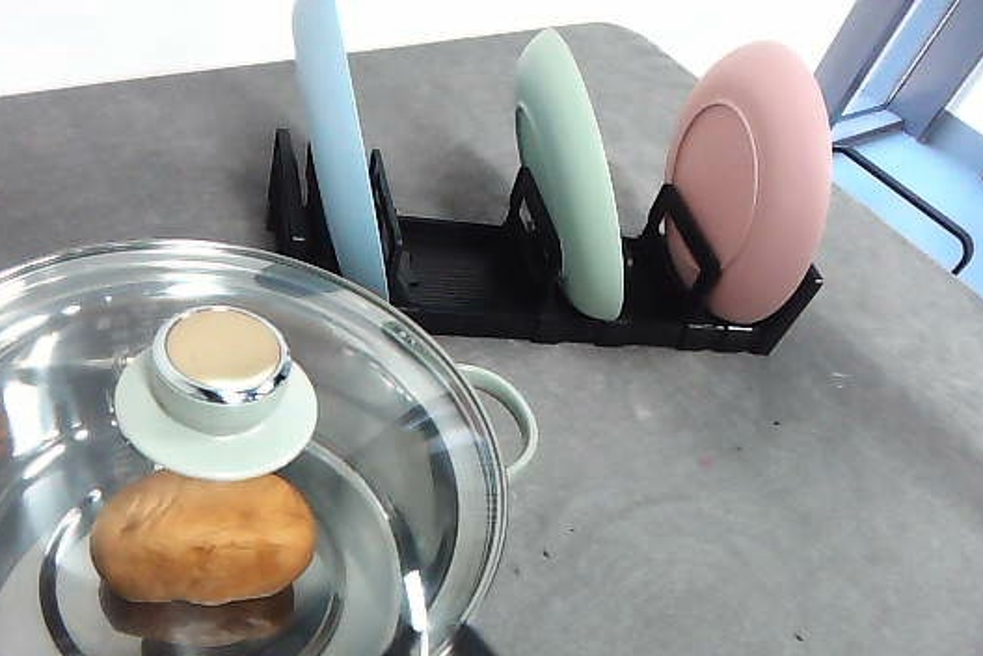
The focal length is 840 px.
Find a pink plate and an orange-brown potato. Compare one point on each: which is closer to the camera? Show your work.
Pink plate: at (751, 177), depth ≈ 57.6 cm
Orange-brown potato: at (201, 537), depth ≈ 35.4 cm
Depths: 35.4 < 57.6
Answer: orange-brown potato
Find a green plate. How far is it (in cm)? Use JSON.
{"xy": [570, 170], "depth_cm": 54.1}
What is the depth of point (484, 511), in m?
0.357
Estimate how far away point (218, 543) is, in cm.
35.5
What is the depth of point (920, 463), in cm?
66.7
